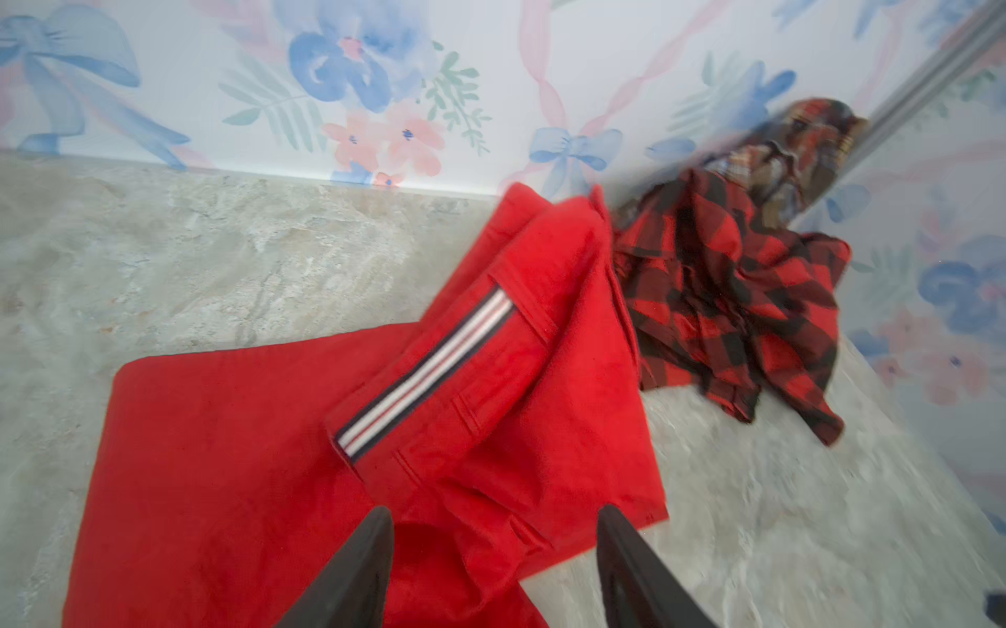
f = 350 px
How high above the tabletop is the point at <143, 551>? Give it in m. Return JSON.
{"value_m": 0.05}
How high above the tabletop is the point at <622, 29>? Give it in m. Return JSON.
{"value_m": 0.21}
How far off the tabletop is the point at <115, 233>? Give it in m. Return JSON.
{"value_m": 0.00}
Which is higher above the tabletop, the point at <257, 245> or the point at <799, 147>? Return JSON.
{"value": "point at <799, 147>"}
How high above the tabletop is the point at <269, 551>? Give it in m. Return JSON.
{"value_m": 0.03}
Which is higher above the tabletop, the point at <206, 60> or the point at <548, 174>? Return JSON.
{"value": "point at <206, 60>"}
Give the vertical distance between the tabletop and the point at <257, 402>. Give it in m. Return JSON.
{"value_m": 0.04}
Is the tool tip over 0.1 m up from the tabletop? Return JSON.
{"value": true}
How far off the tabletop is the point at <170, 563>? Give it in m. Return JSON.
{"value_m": 0.05}
